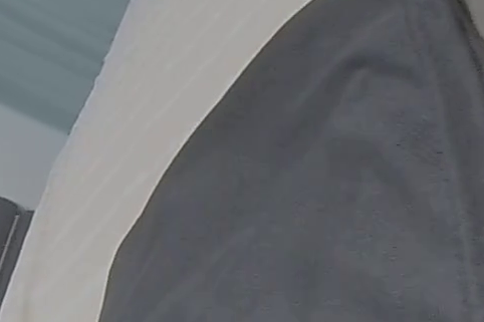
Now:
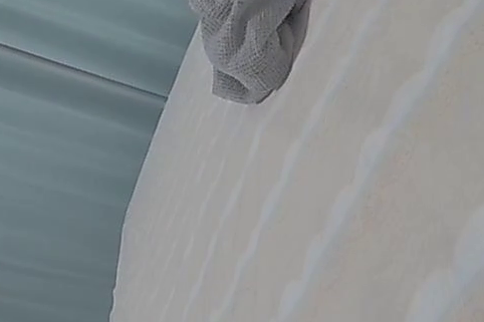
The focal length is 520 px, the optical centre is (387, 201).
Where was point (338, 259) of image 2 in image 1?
out of view
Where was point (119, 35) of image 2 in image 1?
out of view
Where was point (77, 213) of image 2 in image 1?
out of view
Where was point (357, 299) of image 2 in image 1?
out of view
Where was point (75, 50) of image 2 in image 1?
out of view
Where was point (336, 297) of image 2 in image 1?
out of view
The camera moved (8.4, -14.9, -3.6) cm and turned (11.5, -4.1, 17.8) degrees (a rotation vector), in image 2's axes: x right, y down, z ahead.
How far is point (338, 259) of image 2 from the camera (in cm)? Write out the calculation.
Same point in image 1: out of view, so can't triangulate
Estimated depth ≈ 21.4 cm
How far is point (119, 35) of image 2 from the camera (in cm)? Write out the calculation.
Same point in image 1: out of view, so can't triangulate
Estimated depth ≈ 147.2 cm
